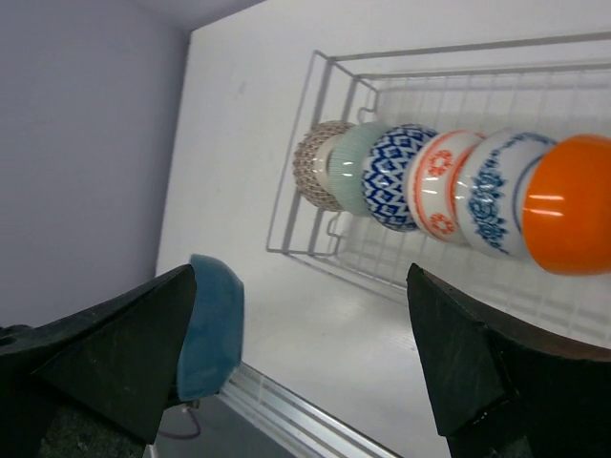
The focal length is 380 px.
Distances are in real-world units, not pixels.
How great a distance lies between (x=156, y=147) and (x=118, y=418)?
963mm

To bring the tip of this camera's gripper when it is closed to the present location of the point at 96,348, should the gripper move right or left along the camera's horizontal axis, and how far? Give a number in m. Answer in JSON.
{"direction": "left", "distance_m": 0.043}

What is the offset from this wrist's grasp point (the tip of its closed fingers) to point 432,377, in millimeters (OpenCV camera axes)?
(43, 29, -32)

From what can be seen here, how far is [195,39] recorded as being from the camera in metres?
0.91

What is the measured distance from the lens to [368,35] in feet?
1.86

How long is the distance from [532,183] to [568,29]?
230 millimetres

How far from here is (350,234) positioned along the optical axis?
556mm

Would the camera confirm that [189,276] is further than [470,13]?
No

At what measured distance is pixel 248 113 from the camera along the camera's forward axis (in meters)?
0.74

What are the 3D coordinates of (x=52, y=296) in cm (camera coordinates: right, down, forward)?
(-58.2, 15.5, 83.1)

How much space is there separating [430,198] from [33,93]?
832 millimetres

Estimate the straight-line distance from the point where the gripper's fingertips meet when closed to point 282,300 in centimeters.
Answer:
50.3

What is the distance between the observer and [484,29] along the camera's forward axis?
451 millimetres

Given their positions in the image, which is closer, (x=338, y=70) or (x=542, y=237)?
(x=542, y=237)

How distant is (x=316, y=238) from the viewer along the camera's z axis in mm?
599

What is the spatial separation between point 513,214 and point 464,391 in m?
0.24

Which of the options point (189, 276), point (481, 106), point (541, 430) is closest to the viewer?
point (541, 430)

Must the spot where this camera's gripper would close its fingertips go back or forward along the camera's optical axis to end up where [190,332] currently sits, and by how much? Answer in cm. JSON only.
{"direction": "forward", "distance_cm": 10.8}

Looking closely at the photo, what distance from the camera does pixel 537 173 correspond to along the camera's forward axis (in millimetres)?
284

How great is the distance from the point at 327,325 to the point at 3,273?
2.253ft

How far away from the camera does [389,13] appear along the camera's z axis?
544 mm

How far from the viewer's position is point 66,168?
81.6cm

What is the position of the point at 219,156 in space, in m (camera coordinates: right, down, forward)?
(-0.200, -0.152, 0.800)

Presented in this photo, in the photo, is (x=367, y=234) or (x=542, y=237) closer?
(x=542, y=237)

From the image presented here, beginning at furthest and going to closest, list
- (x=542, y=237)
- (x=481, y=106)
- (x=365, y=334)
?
1. (x=365, y=334)
2. (x=481, y=106)
3. (x=542, y=237)

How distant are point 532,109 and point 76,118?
2.856 feet

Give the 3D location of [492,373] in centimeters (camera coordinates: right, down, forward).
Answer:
(3.7, 3.0, 7.7)
